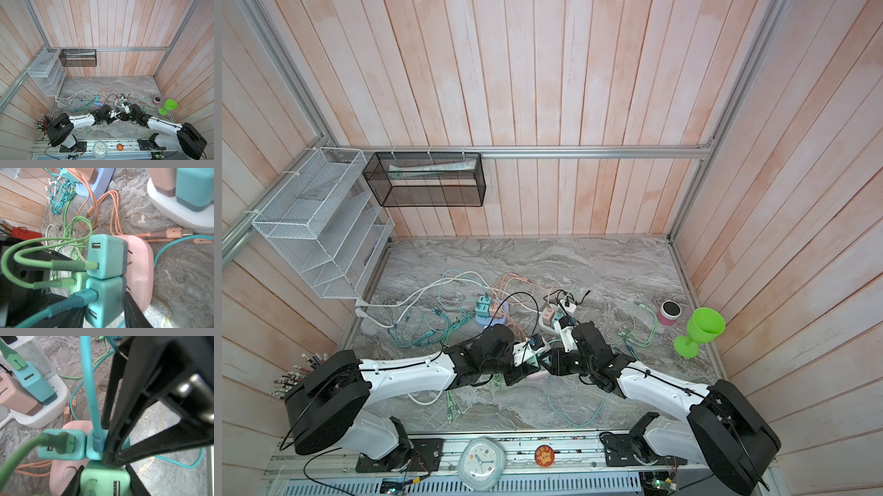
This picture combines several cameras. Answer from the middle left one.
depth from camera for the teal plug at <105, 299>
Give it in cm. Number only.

7.9

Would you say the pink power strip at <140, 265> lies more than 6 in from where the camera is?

nope

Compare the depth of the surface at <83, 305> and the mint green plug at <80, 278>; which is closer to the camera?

surface at <83, 305>

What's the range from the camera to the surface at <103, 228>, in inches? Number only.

7.8

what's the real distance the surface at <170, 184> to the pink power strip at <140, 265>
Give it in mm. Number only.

78

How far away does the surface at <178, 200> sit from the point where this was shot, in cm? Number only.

9.1

